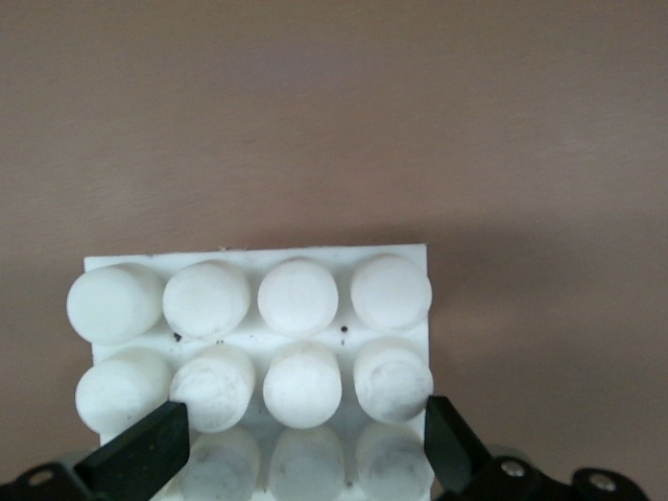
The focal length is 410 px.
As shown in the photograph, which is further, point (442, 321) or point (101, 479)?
point (442, 321)

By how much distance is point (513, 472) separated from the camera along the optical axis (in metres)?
0.10

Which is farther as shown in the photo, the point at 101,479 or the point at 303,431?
the point at 303,431

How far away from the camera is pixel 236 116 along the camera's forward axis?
154 mm

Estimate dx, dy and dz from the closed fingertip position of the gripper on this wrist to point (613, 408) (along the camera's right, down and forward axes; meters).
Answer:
(0.125, 0.005, 0.002)

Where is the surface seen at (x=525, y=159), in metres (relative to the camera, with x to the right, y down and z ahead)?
(0.074, -0.037, 0.158)

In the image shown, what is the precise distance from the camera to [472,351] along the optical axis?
0.16m

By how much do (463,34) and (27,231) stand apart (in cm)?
18.4

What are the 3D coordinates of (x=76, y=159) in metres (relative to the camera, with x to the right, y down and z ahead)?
(-0.099, -0.036, 0.153)

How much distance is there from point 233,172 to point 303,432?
99 millimetres

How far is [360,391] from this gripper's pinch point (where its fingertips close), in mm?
36

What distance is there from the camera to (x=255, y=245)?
157 millimetres

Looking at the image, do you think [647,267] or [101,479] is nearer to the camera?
[101,479]

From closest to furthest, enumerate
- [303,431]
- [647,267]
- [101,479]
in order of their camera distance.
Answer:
[101,479] → [303,431] → [647,267]

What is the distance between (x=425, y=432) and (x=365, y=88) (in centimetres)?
12.9

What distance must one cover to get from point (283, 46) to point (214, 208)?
2.64 inches

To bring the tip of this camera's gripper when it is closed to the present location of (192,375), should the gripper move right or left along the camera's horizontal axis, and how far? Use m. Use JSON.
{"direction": "left", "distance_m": 0.038}

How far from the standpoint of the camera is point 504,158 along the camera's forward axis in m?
0.16

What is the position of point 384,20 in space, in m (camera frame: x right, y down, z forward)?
(0.018, -0.089, 0.153)

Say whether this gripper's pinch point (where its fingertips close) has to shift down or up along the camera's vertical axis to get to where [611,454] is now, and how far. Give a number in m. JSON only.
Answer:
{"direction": "down", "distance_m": 0.025}

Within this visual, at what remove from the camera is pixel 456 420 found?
0.405 ft

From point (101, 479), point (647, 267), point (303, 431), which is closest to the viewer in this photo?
point (101, 479)

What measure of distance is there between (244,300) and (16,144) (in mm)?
108

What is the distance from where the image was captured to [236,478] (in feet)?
0.44

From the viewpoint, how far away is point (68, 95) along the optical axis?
151 millimetres

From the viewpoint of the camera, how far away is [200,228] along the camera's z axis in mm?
156

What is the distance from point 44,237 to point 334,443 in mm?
134
